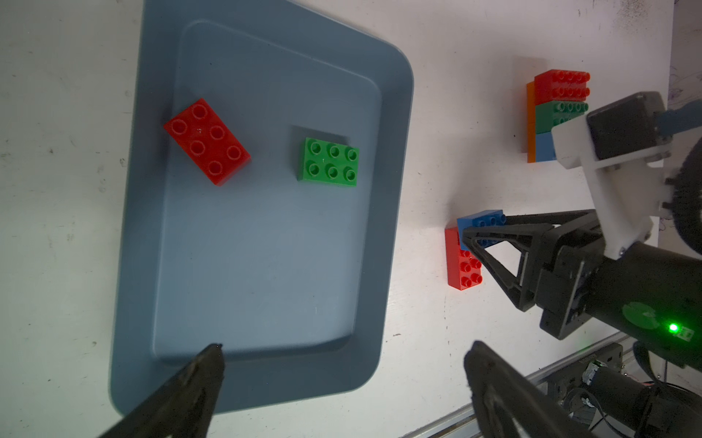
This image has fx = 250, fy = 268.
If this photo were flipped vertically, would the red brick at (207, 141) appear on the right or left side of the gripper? left
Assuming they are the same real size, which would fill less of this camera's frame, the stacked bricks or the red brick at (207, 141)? the stacked bricks
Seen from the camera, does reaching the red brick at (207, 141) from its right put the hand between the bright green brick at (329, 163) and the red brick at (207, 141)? yes
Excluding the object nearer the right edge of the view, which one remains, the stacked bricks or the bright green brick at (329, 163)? the bright green brick
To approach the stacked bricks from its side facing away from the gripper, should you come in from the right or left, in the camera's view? right
